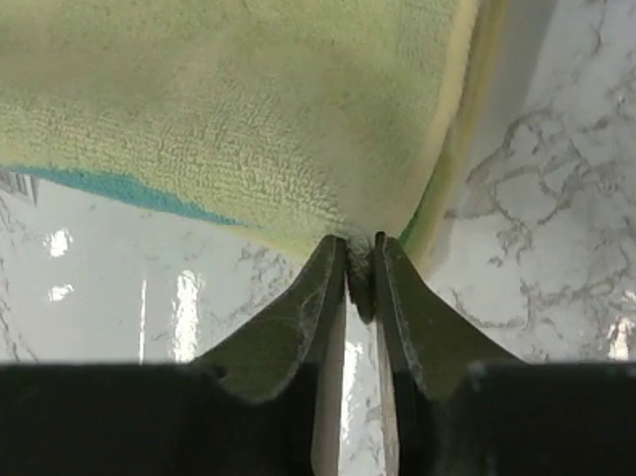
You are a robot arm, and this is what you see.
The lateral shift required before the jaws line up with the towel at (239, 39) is 35 millimeters to the left.
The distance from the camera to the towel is 185 millimeters.
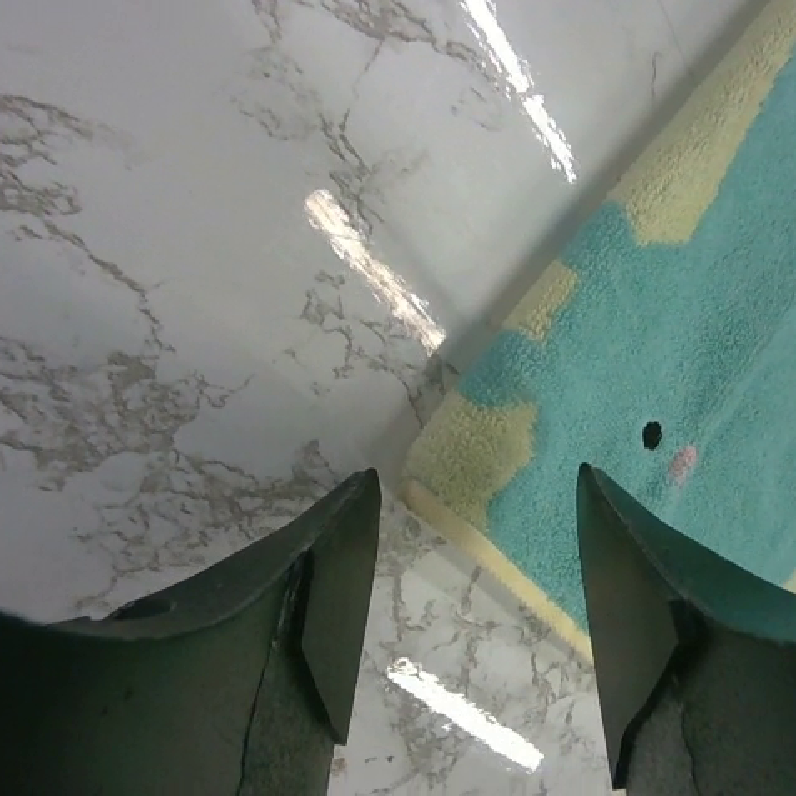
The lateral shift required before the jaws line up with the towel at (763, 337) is 91 millimeters to the right.
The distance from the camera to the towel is 206 millimeters.
